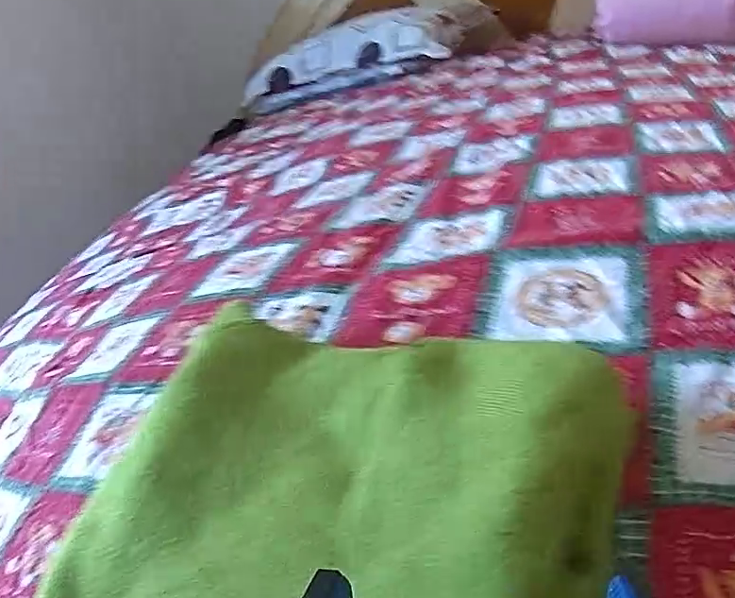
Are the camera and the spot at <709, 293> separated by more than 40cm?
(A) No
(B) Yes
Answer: A
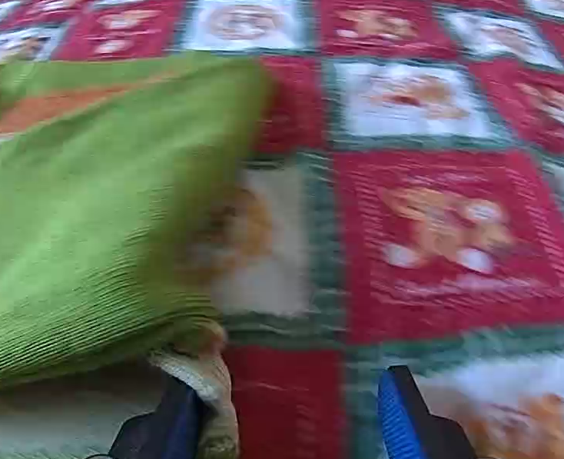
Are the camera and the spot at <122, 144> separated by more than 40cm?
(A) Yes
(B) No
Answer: B
